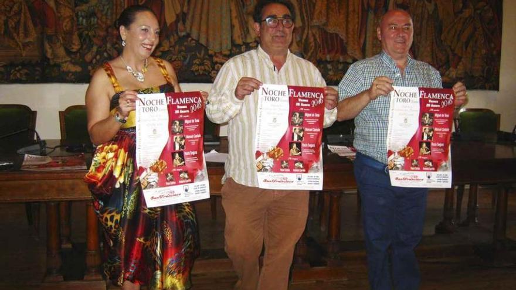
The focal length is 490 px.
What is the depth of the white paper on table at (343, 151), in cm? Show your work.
Opposite edges: (329, 150), (355, 152)
Physical span: about 17.6 cm
Span in the image = sqrt((355 - 329)^2 + (152 - 150)^2) = 26 px
Depth = focal length * physical span / span in the image = 490 * 17.6 / 26 = 331.7 cm
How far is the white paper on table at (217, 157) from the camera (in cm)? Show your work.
Opposite edges: (204, 155), (227, 157)
Physical span: about 14.1 cm
Span in the image = sqrt((227 - 204)^2 + (157 - 155)^2) = 23 px
Depth = focal length * physical span / span in the image = 490 * 14.1 / 23 = 300.4 cm
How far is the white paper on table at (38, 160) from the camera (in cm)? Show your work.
Opposite edges: (23, 159), (52, 159)
Physical span: about 16.7 cm
Span in the image = 52 - 23 = 29 px
Depth = focal length * physical span / span in the image = 490 * 16.7 / 29 = 282.2 cm
